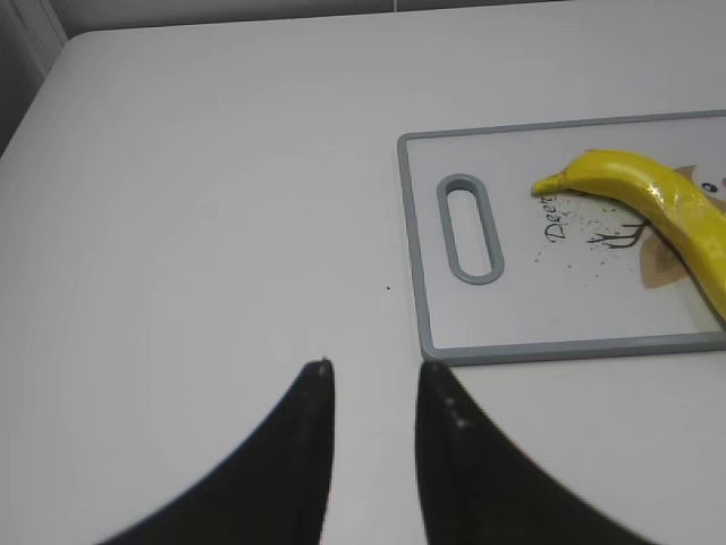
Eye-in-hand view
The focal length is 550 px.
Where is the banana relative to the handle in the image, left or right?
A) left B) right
B
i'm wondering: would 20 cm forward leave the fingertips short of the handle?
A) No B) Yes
B
